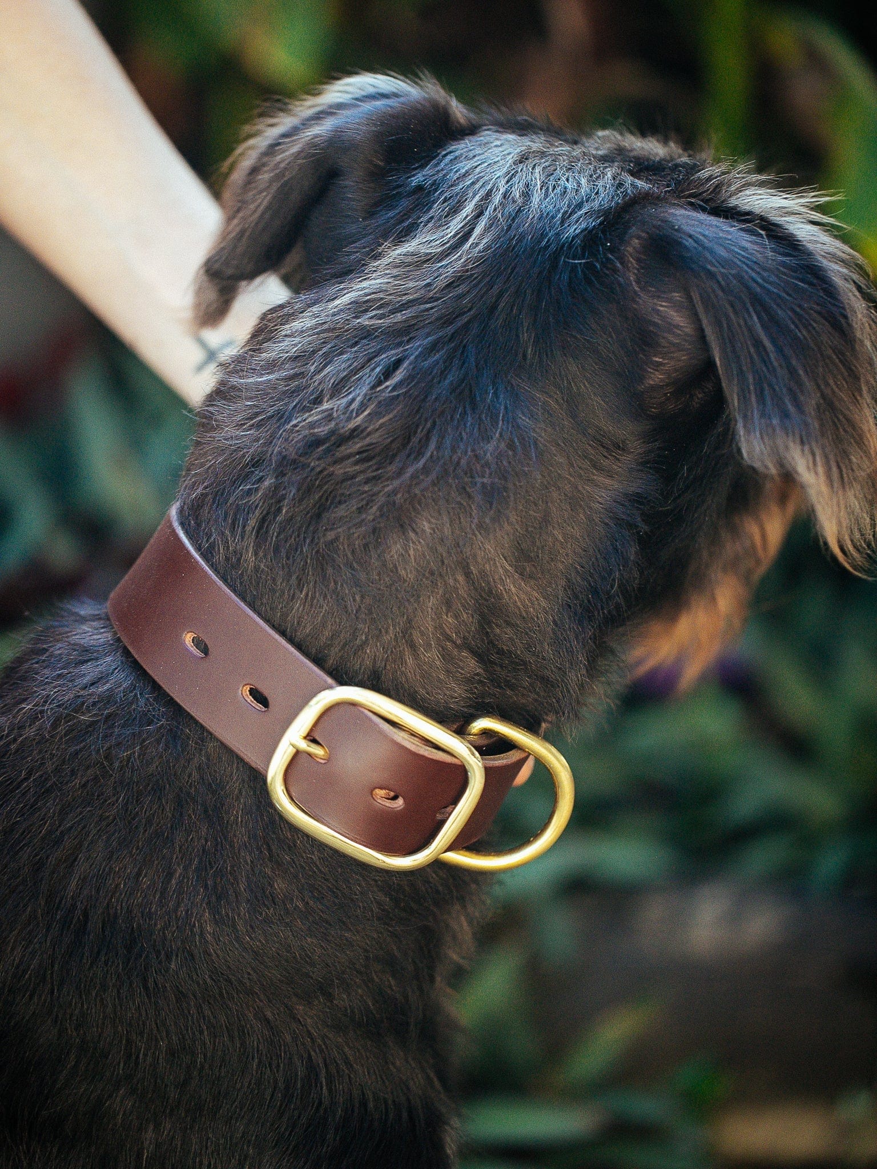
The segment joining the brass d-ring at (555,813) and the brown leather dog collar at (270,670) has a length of 8.5 centimeters.
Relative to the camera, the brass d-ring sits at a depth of 37.0 centimeters.
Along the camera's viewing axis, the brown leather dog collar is 34.9 centimeters out.
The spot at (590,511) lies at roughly 36.0 centimeters from the camera.
